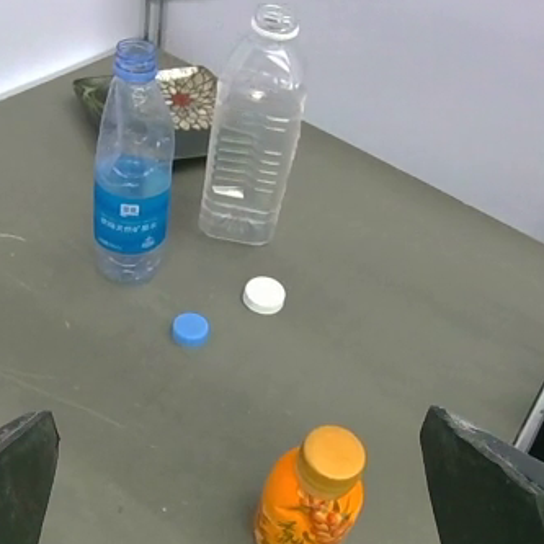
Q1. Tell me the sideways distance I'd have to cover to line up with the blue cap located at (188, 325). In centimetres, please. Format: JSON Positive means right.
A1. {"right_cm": -4.3}

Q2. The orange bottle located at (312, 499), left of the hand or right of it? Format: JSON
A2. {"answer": "right"}

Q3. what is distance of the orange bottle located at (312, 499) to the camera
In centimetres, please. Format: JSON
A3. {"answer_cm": 39.2}

